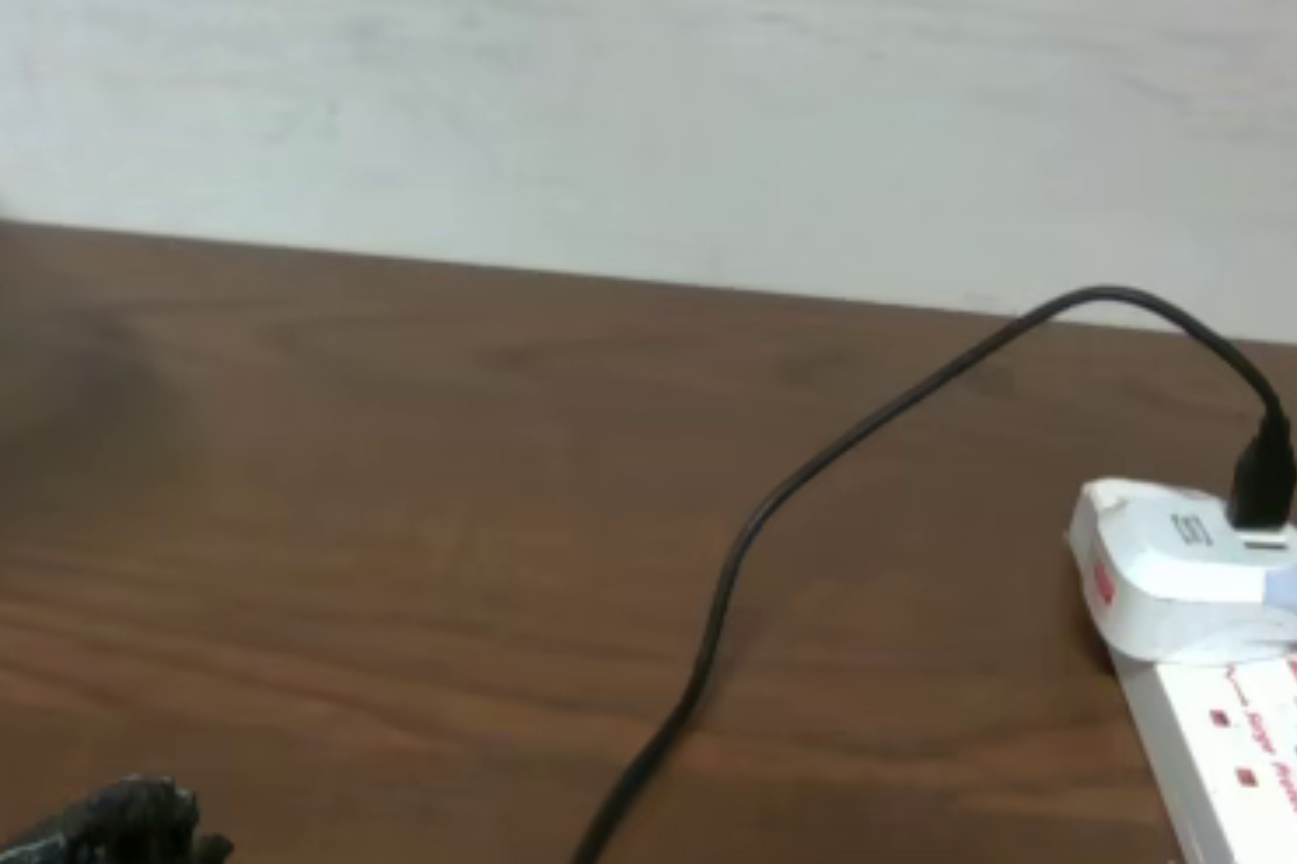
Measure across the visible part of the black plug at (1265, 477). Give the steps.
Physical size ≈ 3.9 cm
Endpoints: (1255, 528), (1278, 412)
Apparent size = √((1278 − 1255)² + (528 − 412)²) = 118 px
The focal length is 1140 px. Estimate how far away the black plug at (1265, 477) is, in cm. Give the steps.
Distance from the camera = focal length × physical size / apparent size = 1140 × 3.9 / 118 = 37.7 cm
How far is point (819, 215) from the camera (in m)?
0.600
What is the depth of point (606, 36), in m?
0.559
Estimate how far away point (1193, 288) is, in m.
0.611
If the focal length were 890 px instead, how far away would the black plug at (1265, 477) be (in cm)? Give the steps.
Distance from the camera = focal length × physical size / apparent size = 890 × 3.9 / 118 = 29.4 cm
